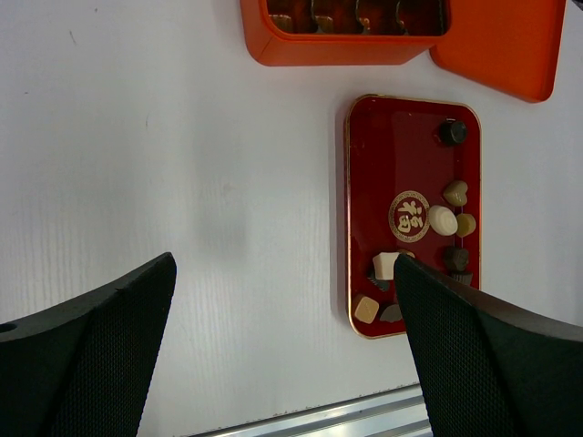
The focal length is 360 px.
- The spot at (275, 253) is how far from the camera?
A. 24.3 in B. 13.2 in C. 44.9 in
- B
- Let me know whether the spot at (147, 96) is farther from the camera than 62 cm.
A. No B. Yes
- A
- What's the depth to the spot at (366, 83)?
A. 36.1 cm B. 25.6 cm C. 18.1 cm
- A
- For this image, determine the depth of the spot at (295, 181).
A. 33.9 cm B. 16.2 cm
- A
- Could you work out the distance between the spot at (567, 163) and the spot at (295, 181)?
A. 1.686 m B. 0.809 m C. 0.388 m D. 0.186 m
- C
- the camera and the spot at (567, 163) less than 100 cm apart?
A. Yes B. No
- A
